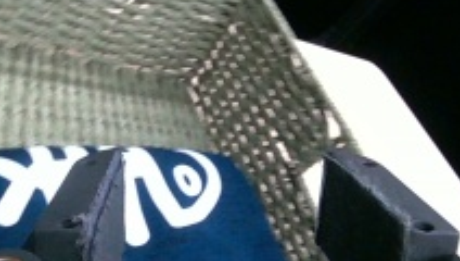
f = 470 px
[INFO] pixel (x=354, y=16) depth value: 1.723 metres
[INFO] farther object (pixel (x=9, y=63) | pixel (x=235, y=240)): pixel (x=9, y=63)
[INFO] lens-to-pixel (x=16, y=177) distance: 0.207 metres
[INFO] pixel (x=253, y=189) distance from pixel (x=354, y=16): 1.530 metres
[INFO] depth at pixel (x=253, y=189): 0.316 metres
